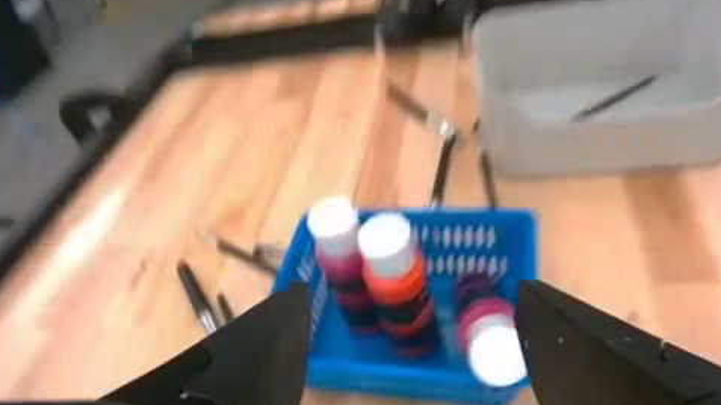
Should the blue slatted basket near [475, 241] be moved right in order to line up with the stationary gripper?
no
Is a 8 centimeters forward movement of the gripper going to undershoot the white cap near [389, 245] with the fingertips?
yes
